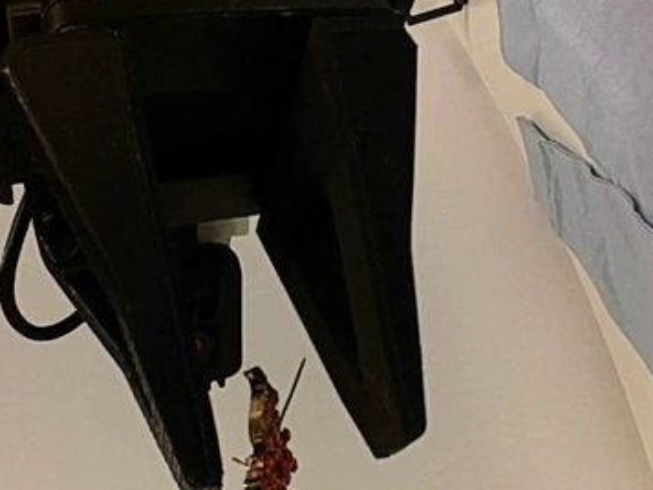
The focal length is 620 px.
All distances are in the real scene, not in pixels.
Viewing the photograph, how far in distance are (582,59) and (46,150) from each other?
0.41 metres

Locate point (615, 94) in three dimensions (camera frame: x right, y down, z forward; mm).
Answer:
(193, -102, 378)

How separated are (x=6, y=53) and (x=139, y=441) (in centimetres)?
63.1

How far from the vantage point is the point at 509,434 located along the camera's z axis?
573 millimetres

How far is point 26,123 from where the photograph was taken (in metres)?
0.09

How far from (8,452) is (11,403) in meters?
0.07

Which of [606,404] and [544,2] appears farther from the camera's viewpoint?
[606,404]

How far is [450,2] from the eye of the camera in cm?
70.3

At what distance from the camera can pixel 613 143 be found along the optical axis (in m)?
0.41

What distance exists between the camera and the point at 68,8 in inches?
3.89

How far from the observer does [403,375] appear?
103mm

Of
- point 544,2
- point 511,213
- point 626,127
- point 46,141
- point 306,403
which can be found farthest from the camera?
point 511,213

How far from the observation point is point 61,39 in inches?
3.68

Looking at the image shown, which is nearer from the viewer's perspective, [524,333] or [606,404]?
[606,404]

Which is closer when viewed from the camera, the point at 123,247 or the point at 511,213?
the point at 123,247

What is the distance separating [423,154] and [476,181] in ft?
0.25

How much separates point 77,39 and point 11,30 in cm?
2.4

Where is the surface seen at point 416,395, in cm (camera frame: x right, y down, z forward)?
(1.5, 2.6, 10.3)

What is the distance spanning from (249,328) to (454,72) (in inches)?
16.74

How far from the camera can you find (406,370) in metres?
0.10

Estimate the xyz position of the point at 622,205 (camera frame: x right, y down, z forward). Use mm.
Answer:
(216, -31, 420)

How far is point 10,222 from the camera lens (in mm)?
855

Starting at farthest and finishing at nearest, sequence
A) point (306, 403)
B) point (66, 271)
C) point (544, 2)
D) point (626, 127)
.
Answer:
point (306, 403) → point (544, 2) → point (626, 127) → point (66, 271)
